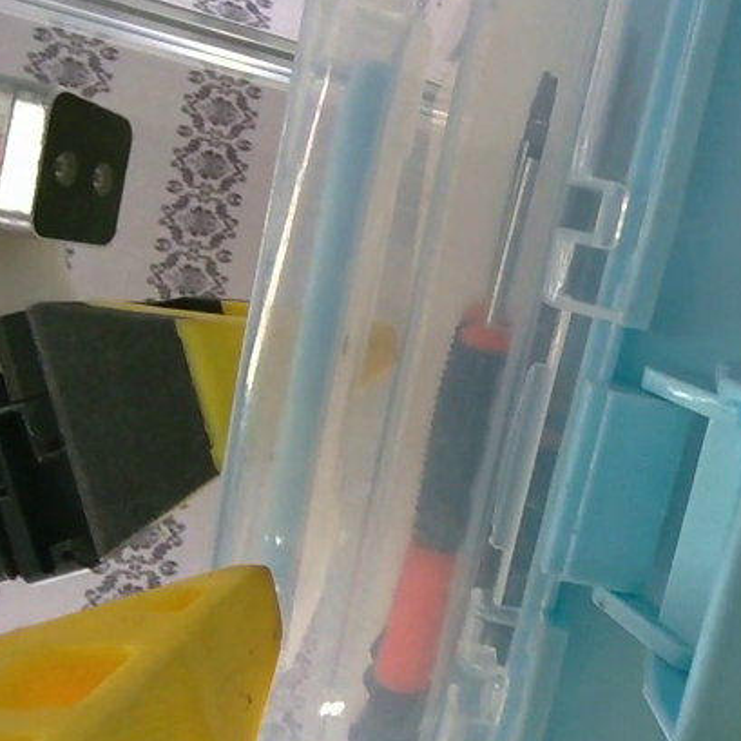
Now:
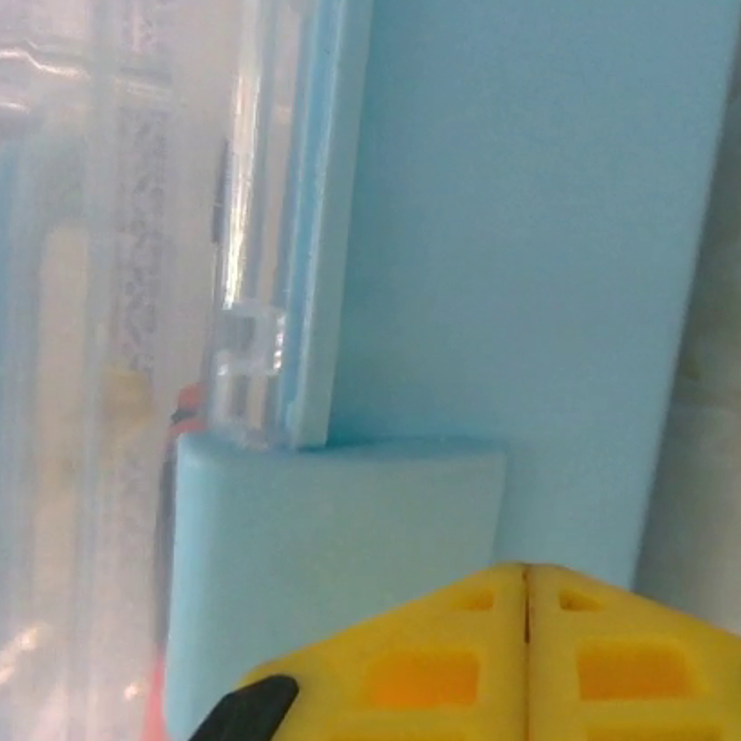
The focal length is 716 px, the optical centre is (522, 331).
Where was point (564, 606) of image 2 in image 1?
on the gripper
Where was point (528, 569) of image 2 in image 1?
on the gripper
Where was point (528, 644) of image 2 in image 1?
on the gripper
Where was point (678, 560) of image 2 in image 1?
out of view
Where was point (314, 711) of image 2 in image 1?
on the gripper
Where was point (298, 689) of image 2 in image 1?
on the gripper
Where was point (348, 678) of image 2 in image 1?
on the gripper
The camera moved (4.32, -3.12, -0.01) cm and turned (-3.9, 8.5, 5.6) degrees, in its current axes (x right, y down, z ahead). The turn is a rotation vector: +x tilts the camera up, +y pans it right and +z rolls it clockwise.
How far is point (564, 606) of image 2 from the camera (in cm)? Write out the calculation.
Same point in image 1: it moves with the camera, so can't triangulate
Estimated depth ≈ 7.9 cm
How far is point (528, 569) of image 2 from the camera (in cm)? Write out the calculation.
Same point in image 1: it moves with the camera, so can't triangulate
Estimated depth ≈ 8.8 cm
